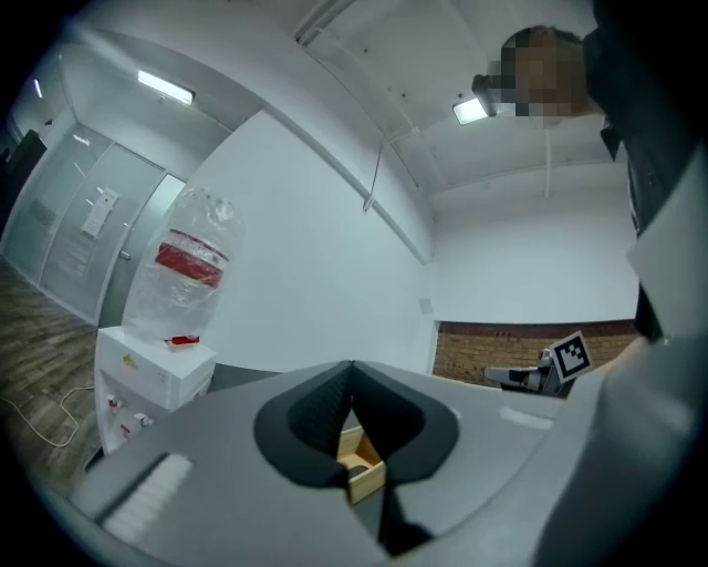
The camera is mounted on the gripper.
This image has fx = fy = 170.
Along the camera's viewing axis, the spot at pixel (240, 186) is 2ft out.
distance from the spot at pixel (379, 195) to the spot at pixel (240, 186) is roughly 4ft
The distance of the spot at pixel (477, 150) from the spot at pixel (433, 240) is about 4ft.
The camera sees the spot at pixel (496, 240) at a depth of 5ft.
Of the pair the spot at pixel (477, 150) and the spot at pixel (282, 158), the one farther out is the spot at pixel (477, 150).
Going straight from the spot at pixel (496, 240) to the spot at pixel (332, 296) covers 7ft.
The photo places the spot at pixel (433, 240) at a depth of 7ft.
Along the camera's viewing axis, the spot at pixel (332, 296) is 3ft out.
